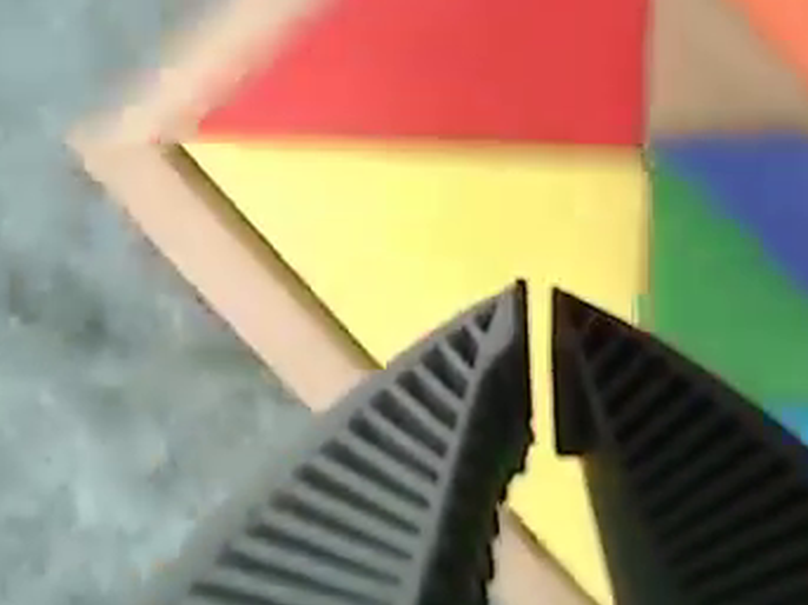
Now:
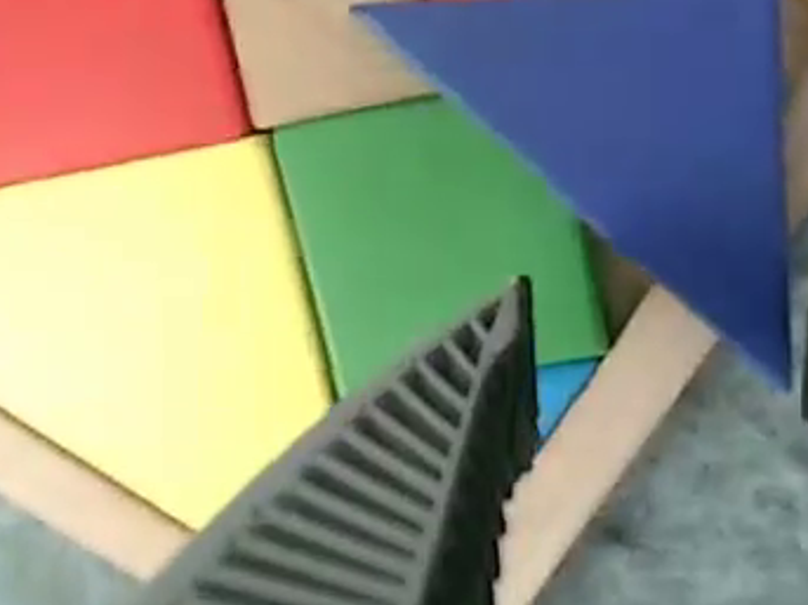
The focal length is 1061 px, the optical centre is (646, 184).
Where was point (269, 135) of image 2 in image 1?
[650, 176]
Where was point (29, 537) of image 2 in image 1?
hidden
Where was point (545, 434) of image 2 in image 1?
out of view
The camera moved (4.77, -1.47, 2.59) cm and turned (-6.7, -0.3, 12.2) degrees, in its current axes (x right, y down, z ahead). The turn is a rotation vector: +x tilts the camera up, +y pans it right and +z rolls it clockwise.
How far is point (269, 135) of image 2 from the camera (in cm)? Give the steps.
Same point in image 1: (650, 176)
Lens distortion: small
With the camera's turn undone = (650, 176) rotated by (6.7, 0.3, -12.2) degrees = (641, 51)
Parallax in x = 641 - 269 = 372 px
Pixels from centre = 641 - 646 = -5 px
Depth = (focal length · move right - pixels from centre · move ahead) / parallax = (1061 · 4.77 - (-5) · 2.59) / 372 = (5060.97 - (-12.95)) / 372 = 5073.92 / 372 = 13.6 cm
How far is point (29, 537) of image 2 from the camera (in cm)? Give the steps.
Same point in image 1: hidden, so can't triangulate
Depth by eye ≈ 15.1 cm
